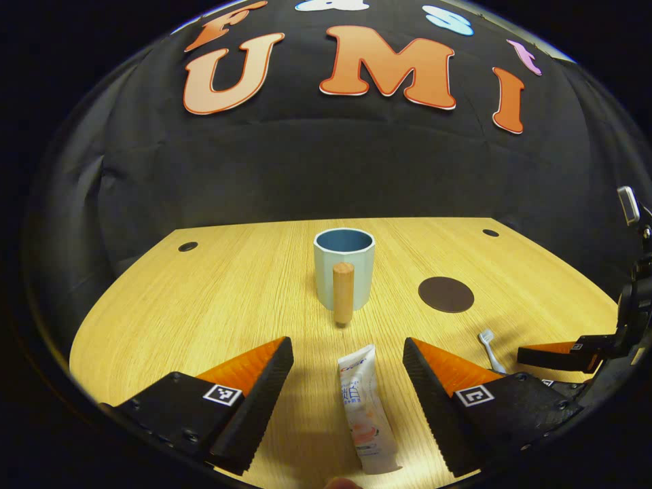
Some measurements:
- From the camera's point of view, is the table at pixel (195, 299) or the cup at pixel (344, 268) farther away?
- The table
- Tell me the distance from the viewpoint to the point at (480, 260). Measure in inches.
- 14.3 inches
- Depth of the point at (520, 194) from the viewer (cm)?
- 49.8 centimetres
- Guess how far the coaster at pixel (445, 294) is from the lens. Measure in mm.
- 284 millimetres
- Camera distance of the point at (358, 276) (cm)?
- 25.2 centimetres
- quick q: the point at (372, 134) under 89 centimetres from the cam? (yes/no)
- Yes
